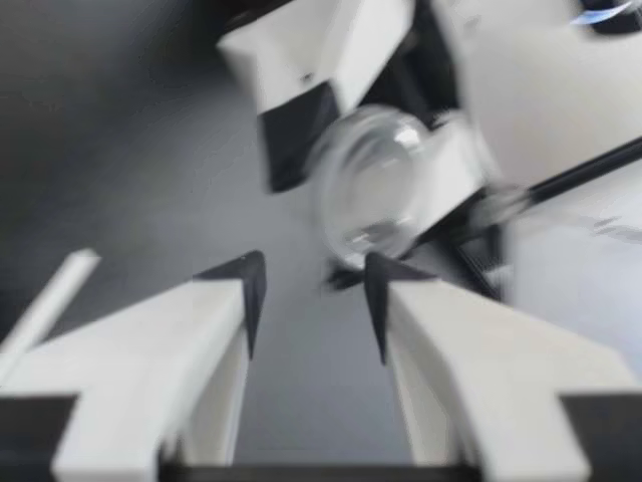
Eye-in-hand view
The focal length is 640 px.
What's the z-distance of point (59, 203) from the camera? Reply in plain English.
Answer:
From where the picture was taken, point (59, 203) is about 308 mm away.
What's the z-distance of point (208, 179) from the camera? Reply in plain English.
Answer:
From where the picture was taken, point (208, 179) is about 402 mm away.
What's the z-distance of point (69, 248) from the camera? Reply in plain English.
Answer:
From where the picture was taken, point (69, 248) is about 303 mm away.
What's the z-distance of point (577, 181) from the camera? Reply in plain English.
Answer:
From where the picture was taken, point (577, 181) is about 702 mm away.
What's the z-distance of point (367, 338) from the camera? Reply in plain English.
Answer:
From where the picture was taken, point (367, 338) is about 482 mm away.
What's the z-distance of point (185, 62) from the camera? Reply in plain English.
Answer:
From where the picture was taken, point (185, 62) is about 426 mm away.
